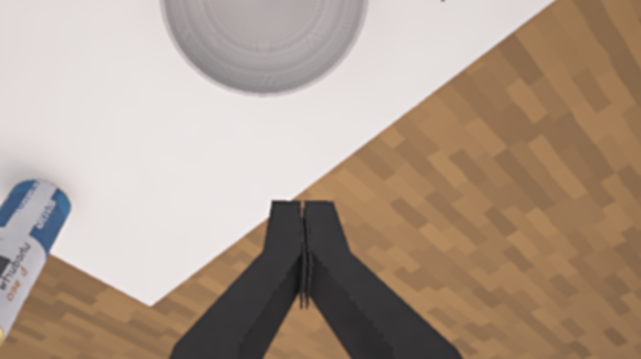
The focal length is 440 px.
What is the lateral distance, with direction, from the gripper tips to the spot at (0, 190)?
Estimate: 0.251 m to the left.

How far must the jaws travel forward to reach the level of the spot at (0, 190)?
Estimated 0.211 m.

